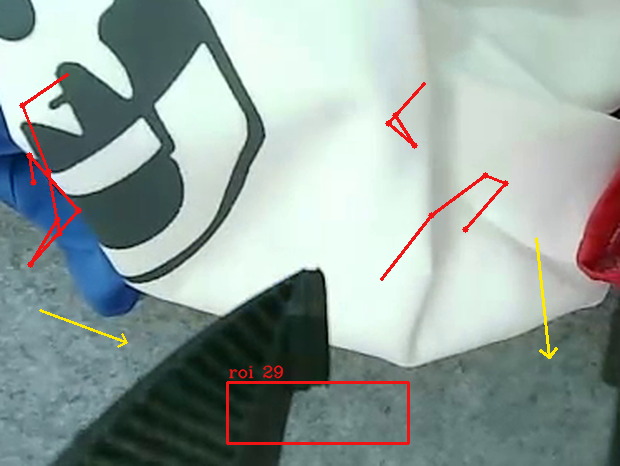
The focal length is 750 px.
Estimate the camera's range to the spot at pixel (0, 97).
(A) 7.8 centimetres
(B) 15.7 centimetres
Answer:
(B) 15.7 centimetres
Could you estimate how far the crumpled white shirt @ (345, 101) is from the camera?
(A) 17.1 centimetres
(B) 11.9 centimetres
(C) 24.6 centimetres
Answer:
(A) 17.1 centimetres
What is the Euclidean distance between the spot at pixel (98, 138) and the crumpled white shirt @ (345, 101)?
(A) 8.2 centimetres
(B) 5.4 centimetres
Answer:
(B) 5.4 centimetres
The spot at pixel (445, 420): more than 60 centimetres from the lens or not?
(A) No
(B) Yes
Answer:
(A) No
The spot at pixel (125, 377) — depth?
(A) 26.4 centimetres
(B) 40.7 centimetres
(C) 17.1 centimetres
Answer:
(A) 26.4 centimetres
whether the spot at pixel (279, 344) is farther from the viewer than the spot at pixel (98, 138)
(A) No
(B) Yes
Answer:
(A) No
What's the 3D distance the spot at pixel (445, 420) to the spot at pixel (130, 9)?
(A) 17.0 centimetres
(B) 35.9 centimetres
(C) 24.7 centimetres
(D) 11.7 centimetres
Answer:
(A) 17.0 centimetres
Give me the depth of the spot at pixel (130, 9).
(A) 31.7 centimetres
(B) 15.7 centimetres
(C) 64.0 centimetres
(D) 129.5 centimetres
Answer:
(B) 15.7 centimetres
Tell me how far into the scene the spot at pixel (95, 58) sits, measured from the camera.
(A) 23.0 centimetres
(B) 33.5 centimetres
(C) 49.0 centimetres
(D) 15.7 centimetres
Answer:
(D) 15.7 centimetres
